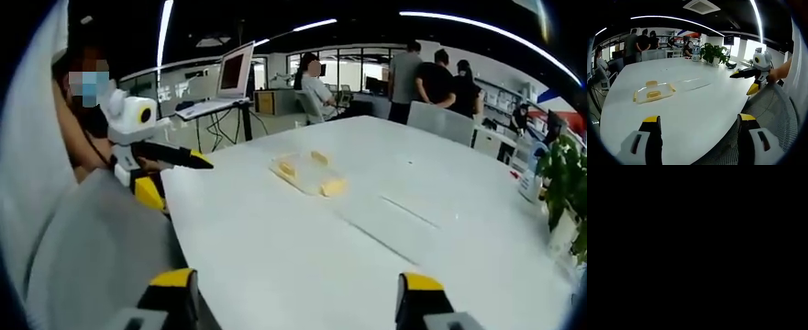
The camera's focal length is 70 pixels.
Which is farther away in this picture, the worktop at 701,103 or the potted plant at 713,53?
the potted plant
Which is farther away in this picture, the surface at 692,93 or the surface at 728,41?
the surface at 728,41
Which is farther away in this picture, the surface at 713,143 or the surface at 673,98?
the surface at 673,98
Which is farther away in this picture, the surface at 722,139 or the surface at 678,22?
the surface at 678,22
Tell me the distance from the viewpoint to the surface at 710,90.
367 mm
